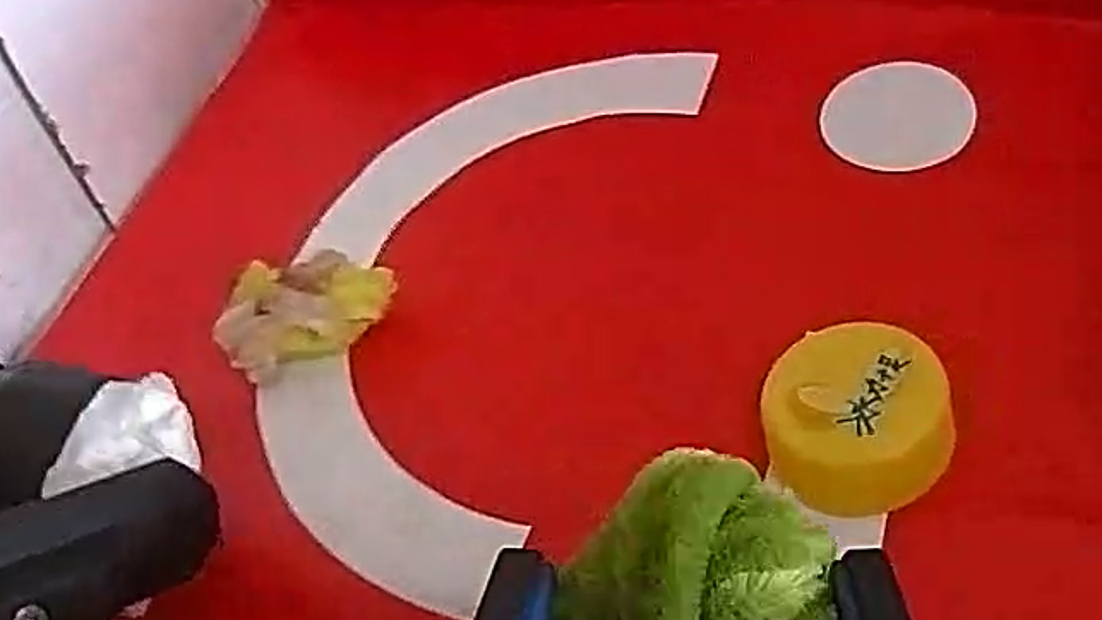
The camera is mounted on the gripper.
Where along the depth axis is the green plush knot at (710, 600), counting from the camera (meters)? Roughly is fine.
0.11 m
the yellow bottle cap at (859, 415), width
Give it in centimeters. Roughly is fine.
3 cm
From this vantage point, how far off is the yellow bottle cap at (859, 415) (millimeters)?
157 mm
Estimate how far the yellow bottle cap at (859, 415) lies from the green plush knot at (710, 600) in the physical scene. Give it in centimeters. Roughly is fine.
6 cm
